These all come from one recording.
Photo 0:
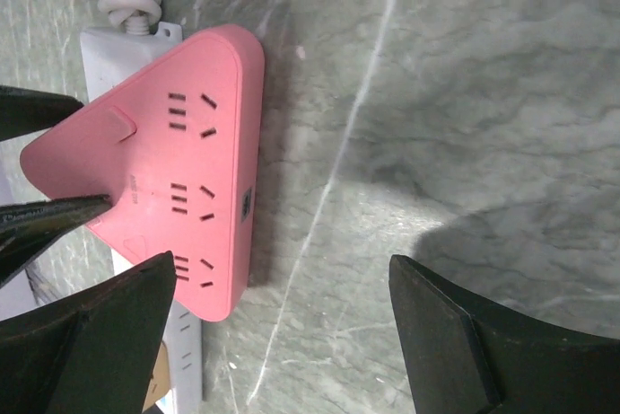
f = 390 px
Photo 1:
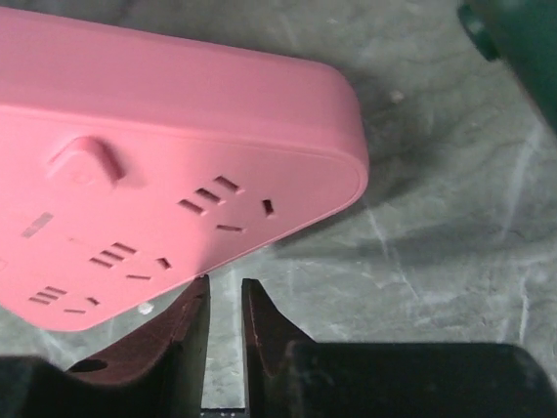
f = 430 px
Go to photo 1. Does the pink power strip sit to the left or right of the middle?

left

